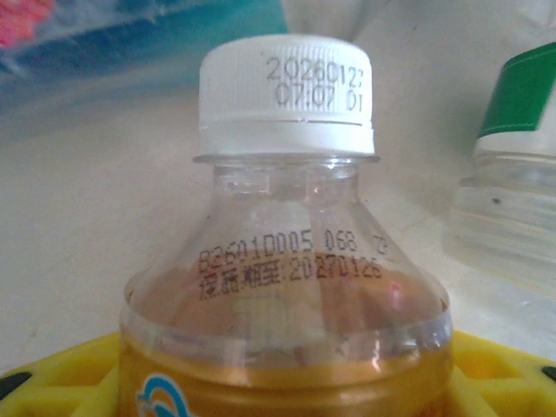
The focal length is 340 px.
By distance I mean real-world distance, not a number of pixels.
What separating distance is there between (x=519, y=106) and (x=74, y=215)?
0.378ft

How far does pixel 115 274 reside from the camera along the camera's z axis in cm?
10.2

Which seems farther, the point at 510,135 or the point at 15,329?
the point at 15,329

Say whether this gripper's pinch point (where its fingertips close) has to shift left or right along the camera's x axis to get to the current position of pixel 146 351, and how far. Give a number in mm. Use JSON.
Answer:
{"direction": "left", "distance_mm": 23}

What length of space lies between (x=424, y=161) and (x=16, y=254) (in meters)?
0.125

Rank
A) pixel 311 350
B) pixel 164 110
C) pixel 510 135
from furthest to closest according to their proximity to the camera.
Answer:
pixel 164 110
pixel 510 135
pixel 311 350

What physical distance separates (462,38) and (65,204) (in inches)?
5.01

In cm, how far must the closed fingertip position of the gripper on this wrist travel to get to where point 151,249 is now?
4.6

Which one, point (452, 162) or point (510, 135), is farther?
point (452, 162)

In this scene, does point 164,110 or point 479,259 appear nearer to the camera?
point 479,259

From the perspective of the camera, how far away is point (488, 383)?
2.29 inches

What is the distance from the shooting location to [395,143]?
103 millimetres

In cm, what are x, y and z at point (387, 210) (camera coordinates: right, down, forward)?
(3.3, 0.1, 10.5)

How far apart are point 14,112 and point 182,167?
0.049 m

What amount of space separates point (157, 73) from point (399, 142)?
0.241 ft

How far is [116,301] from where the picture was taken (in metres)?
0.103

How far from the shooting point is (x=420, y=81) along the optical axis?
0.332ft

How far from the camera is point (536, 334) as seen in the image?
110 millimetres

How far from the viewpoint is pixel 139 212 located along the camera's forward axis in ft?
0.330

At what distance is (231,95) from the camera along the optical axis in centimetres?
6.0

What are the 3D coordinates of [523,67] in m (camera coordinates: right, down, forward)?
(0.051, -0.029, 0.071)

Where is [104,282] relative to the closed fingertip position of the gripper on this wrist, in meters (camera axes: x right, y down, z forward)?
(-0.054, -0.012, 0.009)

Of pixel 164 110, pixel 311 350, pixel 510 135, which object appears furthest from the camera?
pixel 164 110

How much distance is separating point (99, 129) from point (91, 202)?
0.022 metres

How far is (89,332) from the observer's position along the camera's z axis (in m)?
0.104

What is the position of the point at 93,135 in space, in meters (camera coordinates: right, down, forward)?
(-0.053, -0.021, 0.098)
